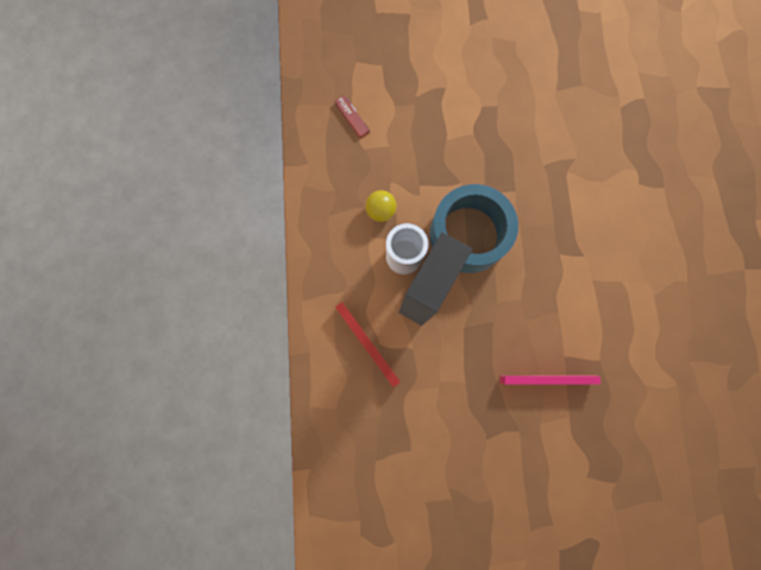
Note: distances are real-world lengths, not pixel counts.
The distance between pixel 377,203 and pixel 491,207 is 0.146 m.
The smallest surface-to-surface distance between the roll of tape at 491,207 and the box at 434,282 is 0.013 m.
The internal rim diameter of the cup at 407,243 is 0.039 m.
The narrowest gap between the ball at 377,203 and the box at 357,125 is 0.090 m.
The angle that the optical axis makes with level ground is 80°.
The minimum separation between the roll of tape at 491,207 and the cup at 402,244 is 0.015 m.
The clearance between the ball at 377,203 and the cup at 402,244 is 0.026 m.
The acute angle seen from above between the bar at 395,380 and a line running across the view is 54°.
